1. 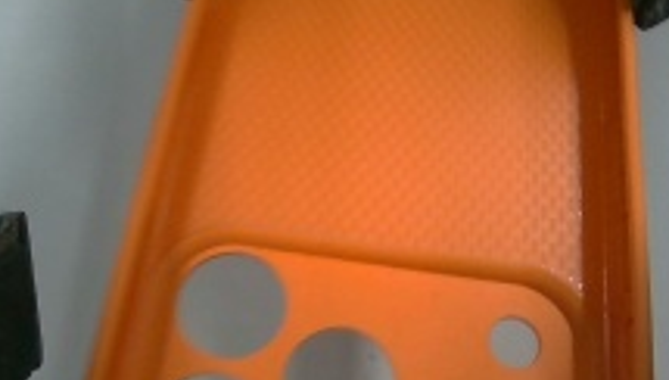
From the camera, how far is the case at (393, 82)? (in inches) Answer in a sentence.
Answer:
The case at (393, 82) sits 4.8 inches from the camera.
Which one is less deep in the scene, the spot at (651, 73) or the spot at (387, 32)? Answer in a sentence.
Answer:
Looking at the spot at (651, 73) and the spot at (387, 32), what sits nearer the lens is the spot at (387, 32).
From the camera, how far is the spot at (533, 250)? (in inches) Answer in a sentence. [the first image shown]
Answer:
In camera coordinates, the spot at (533, 250) has a depth of 4.3 inches.
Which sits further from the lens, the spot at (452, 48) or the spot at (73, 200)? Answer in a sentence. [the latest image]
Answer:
Looking at the spot at (73, 200) and the spot at (452, 48), the one further back is the spot at (73, 200).
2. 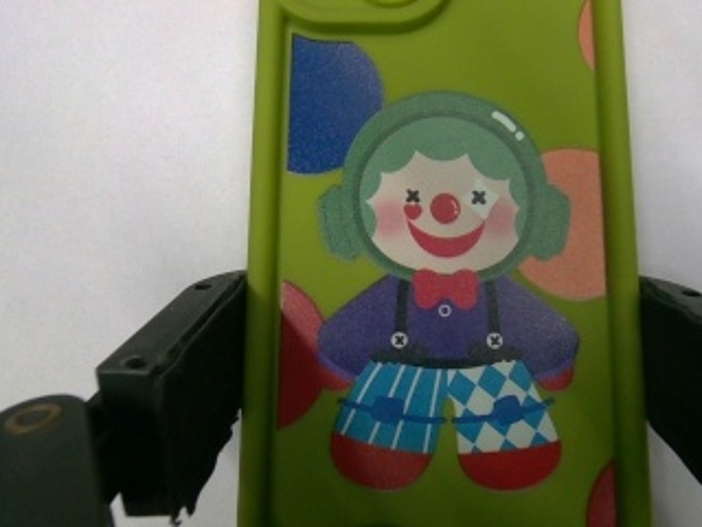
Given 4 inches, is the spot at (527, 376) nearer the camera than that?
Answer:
yep
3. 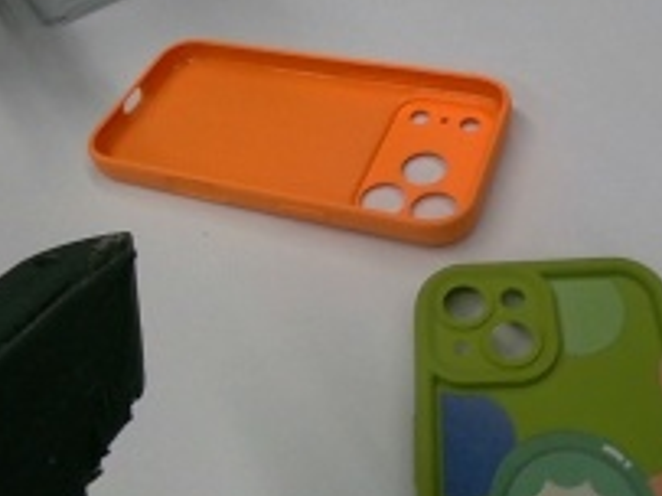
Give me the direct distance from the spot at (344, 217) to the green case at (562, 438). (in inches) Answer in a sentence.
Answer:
The real-world distance between the spot at (344, 217) and the green case at (562, 438) is approximately 4.0 inches.
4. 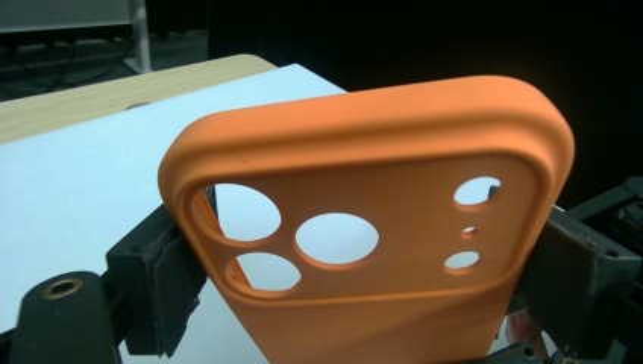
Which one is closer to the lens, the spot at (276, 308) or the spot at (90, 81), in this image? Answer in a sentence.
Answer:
Between the spot at (276, 308) and the spot at (90, 81), the one more in the foreground is the spot at (276, 308).
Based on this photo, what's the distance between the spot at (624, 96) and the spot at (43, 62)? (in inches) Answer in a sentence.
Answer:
The spot at (624, 96) and the spot at (43, 62) sit about 84.8 inches from each other.
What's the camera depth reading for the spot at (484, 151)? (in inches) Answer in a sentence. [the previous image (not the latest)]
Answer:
The distance between the lens and the spot at (484, 151) is 10.0 inches.
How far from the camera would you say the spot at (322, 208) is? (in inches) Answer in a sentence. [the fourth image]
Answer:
From where the picture was taken, the spot at (322, 208) is about 2.5 inches away.
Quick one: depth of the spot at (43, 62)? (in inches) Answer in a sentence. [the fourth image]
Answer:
The range from the camera to the spot at (43, 62) is 61.2 inches.
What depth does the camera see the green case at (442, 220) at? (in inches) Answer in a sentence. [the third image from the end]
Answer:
The distance between the lens and the green case at (442, 220) is 3.2 inches.
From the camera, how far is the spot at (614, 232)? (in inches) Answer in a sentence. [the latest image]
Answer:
The estimated depth of the spot at (614, 232) from the camera is 5.2 inches.
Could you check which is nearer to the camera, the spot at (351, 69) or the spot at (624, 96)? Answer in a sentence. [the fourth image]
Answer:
Between the spot at (351, 69) and the spot at (624, 96), the one that comes first in depth is the spot at (624, 96).
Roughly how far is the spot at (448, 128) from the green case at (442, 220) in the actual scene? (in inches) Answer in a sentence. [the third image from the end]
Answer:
Taking depth into account, the spot at (448, 128) and the green case at (442, 220) are 0.7 inches apart.
